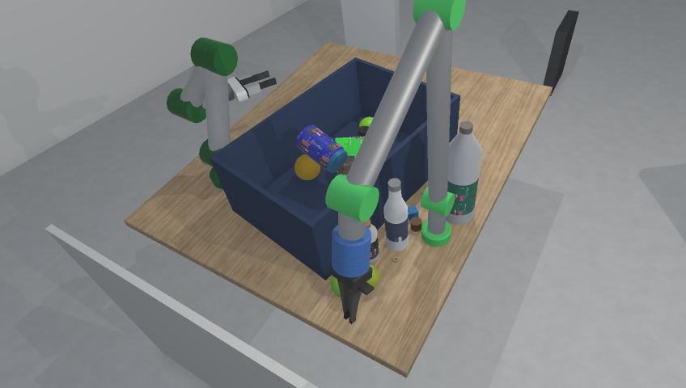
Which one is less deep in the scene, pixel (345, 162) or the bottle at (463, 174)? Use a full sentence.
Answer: Depth-wise, of pixel (345, 162) and the bottle at (463, 174), the nearer is the bottle at (463, 174).
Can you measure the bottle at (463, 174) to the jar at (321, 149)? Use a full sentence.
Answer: distance from the bottle at (463, 174) to the jar at (321, 149) is roughly 0.40 metres
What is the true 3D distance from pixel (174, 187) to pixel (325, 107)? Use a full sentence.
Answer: Pixel (174, 187) and pixel (325, 107) sit about 0.56 metres from each other.
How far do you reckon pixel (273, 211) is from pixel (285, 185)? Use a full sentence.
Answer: The segment joining pixel (273, 211) and pixel (285, 185) has a length of 0.31 metres.
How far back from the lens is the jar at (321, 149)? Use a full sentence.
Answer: The camera sees the jar at (321, 149) at a depth of 1.26 metres.
